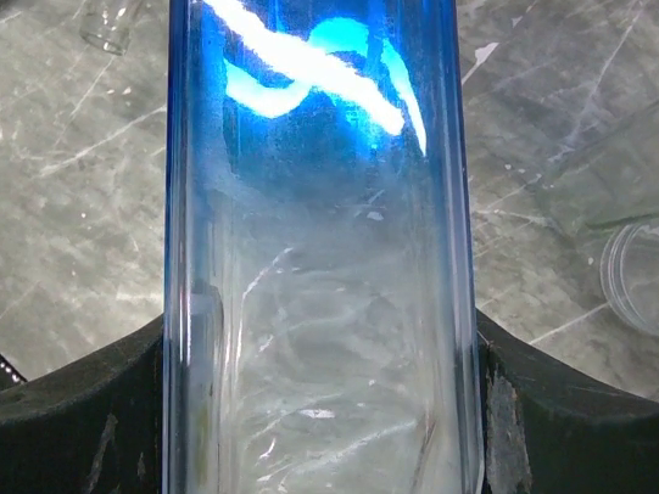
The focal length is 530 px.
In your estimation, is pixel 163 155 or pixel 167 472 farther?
pixel 163 155

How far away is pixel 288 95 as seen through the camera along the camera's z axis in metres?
0.10

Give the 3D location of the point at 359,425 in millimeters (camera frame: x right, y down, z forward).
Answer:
(6, 33, 98)

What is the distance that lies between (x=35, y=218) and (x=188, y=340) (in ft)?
1.23

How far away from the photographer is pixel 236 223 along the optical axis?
10.1cm

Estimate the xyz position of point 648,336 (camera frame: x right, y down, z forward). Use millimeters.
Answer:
(237, 66, 379)

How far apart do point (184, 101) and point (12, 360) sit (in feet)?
1.26

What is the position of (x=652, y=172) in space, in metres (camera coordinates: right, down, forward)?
(0.231, -0.054, 0.365)

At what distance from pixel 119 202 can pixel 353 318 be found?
356 millimetres

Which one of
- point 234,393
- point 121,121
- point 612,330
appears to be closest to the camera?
point 234,393

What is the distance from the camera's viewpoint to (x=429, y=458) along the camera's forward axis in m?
0.10

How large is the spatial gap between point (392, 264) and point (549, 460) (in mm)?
45

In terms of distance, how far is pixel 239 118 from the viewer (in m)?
0.10

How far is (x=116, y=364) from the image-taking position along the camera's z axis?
3.72 inches

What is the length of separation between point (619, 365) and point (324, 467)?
356mm

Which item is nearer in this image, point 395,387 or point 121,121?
point 395,387

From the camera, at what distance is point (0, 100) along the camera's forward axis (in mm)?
425

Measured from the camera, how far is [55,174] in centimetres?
41.7

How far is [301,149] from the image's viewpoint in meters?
0.10

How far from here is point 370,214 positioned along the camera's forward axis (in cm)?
10.1

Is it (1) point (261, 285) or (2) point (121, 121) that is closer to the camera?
(1) point (261, 285)

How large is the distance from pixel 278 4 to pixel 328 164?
3.5cm

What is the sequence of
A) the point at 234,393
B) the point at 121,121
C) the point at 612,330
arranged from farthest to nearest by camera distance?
1. the point at 121,121
2. the point at 612,330
3. the point at 234,393
